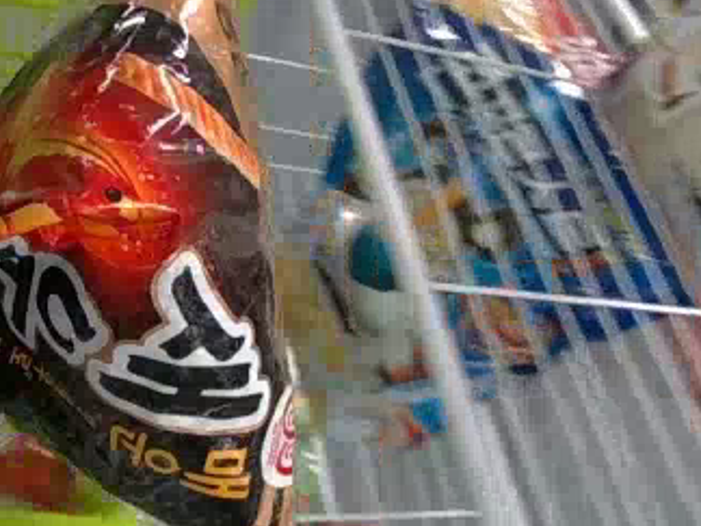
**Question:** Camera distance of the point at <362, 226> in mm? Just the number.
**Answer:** 609

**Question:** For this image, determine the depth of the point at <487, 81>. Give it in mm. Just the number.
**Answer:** 572

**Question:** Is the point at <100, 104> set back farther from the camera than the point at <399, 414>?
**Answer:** no

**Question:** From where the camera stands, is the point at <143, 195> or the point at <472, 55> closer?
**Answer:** point at <143, 195>

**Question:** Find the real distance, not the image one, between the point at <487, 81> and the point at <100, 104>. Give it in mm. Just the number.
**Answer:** 430

